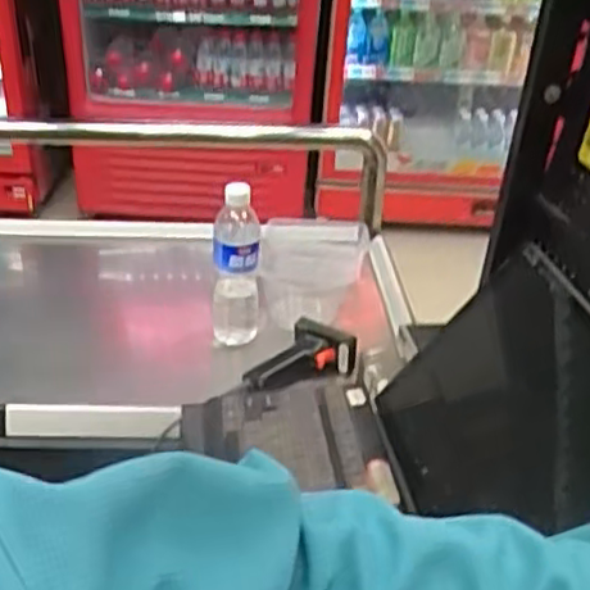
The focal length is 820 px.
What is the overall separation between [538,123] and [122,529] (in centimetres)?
104.8

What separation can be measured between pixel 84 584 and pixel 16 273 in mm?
2228

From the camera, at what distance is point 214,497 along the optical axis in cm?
32.2

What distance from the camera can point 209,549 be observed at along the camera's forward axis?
1.038 ft

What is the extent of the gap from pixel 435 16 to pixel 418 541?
260.4cm

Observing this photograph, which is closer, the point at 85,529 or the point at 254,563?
the point at 85,529

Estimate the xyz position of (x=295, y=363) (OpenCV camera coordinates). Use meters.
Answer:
(0.000, 0.093, 1.103)

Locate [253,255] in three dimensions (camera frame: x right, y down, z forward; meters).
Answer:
(-0.057, -0.050, 1.102)

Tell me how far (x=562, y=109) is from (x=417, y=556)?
93.3cm

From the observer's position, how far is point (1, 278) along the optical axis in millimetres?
2400

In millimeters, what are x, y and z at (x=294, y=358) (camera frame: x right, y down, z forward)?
(-2, 87, 1109)

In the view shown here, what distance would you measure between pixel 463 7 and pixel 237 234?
6.175 feet

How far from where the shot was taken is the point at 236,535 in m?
0.327

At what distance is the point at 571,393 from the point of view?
0.634 metres

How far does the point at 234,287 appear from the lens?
1.146 m

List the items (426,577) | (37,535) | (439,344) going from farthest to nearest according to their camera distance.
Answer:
(439,344), (426,577), (37,535)

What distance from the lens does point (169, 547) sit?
0.302m

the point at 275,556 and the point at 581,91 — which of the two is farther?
the point at 581,91

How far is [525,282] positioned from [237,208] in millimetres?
521

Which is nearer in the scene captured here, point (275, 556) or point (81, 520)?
point (81, 520)

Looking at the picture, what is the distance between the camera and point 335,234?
4.712 feet

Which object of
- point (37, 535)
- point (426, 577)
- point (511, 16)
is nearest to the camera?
point (37, 535)

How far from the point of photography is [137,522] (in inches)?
11.32
